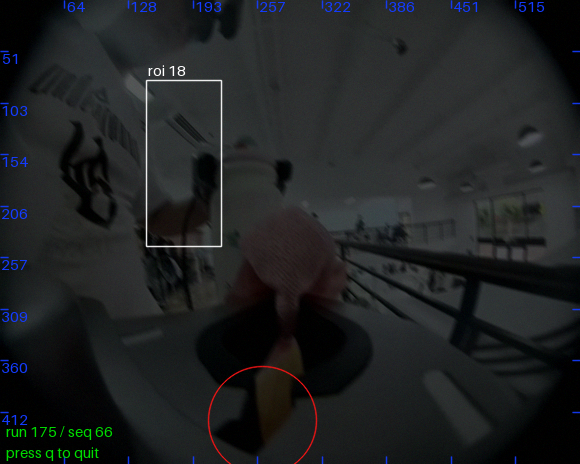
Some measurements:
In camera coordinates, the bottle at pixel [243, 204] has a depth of 0.4 ft.
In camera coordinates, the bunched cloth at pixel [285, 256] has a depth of 0.3 ft.
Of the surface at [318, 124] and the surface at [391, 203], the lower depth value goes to the surface at [318, 124].
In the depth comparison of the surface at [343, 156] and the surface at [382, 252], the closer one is the surface at [382, 252].
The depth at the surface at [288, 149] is 11.7 ft.
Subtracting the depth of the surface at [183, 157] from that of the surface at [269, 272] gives -7.1 ft.
